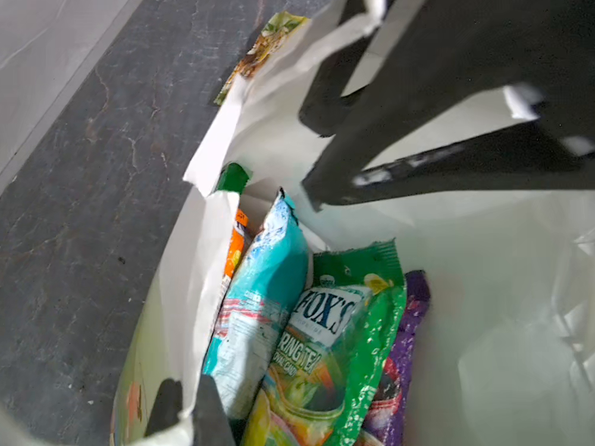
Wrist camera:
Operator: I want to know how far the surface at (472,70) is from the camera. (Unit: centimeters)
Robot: 8.3
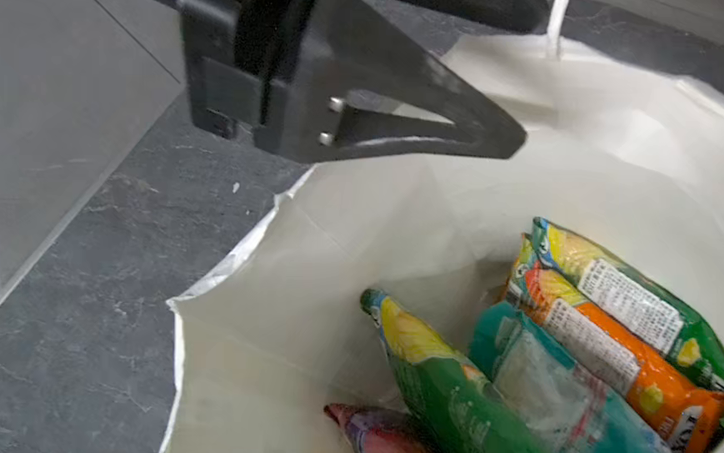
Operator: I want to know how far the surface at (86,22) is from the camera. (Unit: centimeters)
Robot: 68.6
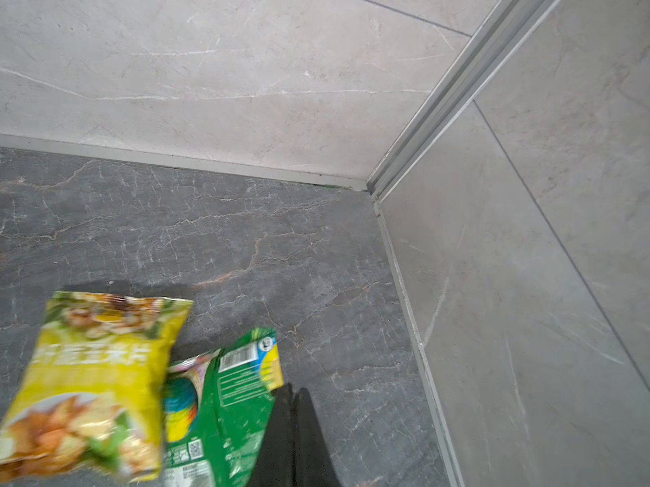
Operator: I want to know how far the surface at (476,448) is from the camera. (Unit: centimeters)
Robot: 36.6
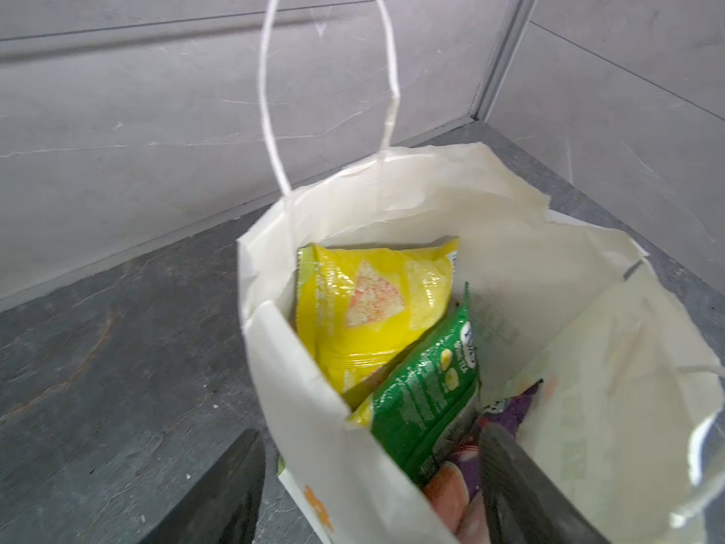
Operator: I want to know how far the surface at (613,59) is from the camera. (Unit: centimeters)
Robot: 55.0
